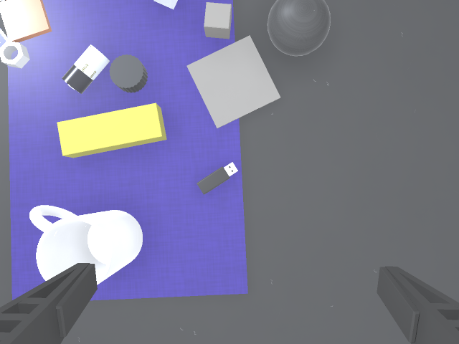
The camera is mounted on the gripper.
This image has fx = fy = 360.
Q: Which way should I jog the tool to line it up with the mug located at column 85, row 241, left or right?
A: Should be left.
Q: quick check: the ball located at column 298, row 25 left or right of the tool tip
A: Right, as far as I can tell.
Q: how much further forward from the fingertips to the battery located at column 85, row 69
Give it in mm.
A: Something like 295 millimeters.
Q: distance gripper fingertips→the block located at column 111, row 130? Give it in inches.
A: It measures 12.0 inches.
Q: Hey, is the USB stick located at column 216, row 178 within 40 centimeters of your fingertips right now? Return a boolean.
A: true
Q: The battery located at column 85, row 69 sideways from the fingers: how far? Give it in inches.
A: From here, 6.6 inches to the left.
